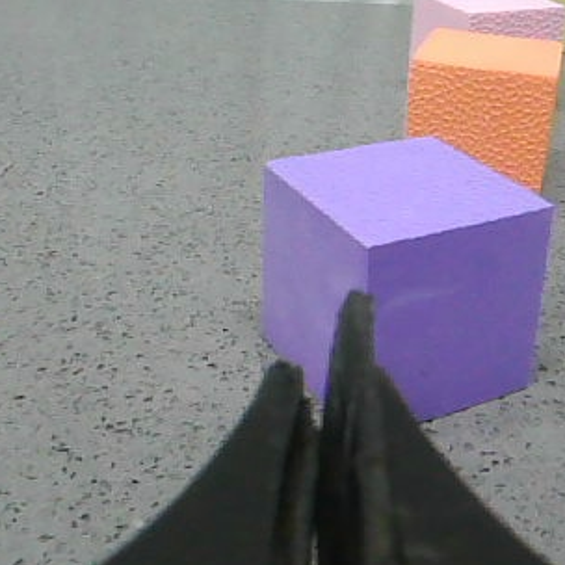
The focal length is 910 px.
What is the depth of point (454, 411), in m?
0.256
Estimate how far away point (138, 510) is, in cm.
21.7
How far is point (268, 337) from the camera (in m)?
0.284
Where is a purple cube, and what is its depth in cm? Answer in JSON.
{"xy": [406, 222], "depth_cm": 23.1}
